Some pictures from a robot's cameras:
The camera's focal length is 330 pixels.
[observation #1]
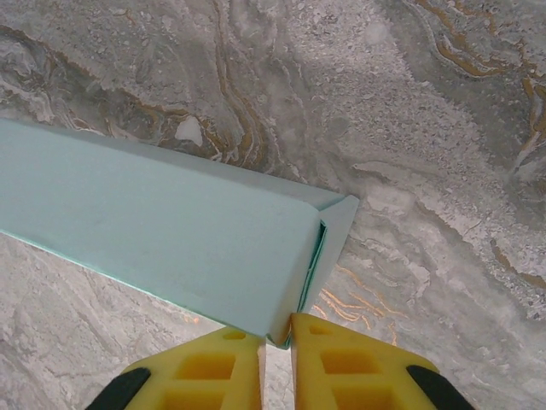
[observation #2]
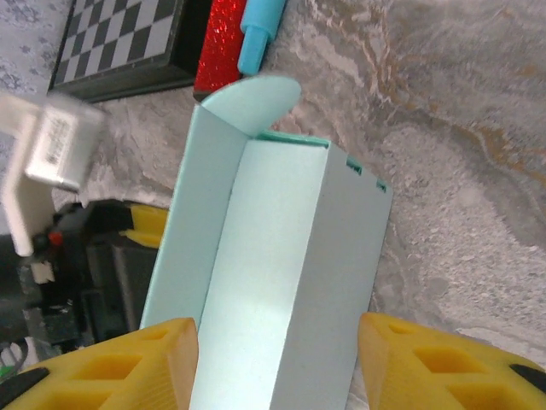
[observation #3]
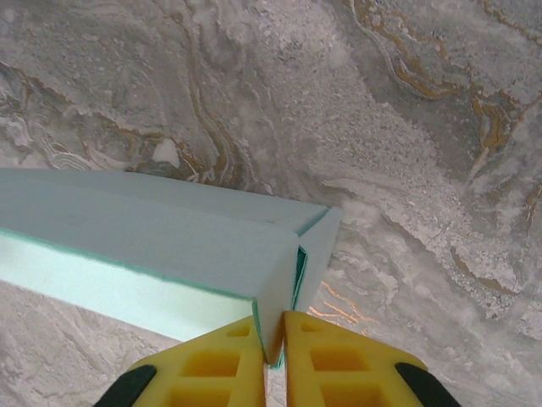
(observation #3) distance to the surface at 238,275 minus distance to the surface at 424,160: -10.4 cm.
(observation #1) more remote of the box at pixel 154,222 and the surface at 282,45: The surface at 282,45.
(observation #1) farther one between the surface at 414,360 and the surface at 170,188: The surface at 170,188.
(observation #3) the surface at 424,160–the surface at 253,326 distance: 14.8 cm.
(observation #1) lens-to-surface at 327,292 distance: 19.8 cm.
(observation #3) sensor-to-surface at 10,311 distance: 27.4 cm.
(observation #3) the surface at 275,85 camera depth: 20.6 cm.
